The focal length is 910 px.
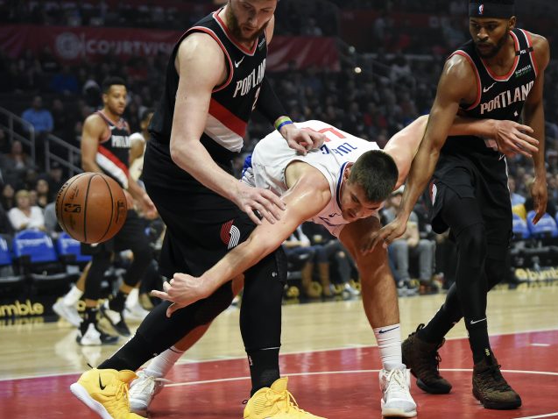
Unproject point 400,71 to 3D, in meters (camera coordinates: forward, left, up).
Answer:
(21.30, -2.85, 3.23)

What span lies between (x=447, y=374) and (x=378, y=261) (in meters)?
1.29

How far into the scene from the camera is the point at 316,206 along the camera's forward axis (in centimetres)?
392

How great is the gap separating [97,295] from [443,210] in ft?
12.9

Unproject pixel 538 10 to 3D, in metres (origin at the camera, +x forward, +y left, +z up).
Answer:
(25.84, -7.37, 5.64)

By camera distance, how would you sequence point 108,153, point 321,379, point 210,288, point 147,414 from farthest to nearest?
1. point 108,153
2. point 321,379
3. point 147,414
4. point 210,288

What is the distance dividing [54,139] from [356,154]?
11.0 m

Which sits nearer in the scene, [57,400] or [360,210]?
[360,210]

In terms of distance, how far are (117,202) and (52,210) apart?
506cm

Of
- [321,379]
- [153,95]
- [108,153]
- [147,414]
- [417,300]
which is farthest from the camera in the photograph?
[153,95]

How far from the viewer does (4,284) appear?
982 centimetres

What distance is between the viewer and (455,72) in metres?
4.61

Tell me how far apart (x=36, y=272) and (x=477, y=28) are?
22.5 feet

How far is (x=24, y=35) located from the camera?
16.1 m

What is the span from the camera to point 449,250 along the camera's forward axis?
1260cm

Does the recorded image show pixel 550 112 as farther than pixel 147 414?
Yes

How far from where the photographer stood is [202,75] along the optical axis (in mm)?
3779

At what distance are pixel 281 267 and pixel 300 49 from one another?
15667 mm

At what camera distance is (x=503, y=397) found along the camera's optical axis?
4.18 metres

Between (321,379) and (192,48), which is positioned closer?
(192,48)

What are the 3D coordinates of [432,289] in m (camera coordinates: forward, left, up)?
(12.17, -2.05, -1.07)

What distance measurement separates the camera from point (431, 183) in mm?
4910

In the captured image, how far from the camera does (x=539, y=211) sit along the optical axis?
505cm
